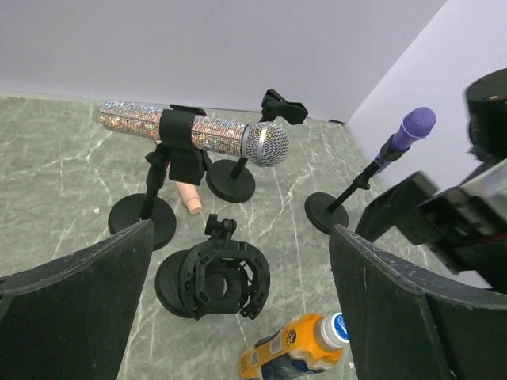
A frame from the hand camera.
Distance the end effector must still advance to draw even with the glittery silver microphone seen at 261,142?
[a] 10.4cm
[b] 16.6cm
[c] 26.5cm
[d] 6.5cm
b
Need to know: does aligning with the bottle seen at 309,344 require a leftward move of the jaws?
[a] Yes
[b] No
b
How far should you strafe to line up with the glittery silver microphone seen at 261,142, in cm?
Right by 1.4cm.
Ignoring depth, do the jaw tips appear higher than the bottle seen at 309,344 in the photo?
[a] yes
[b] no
a
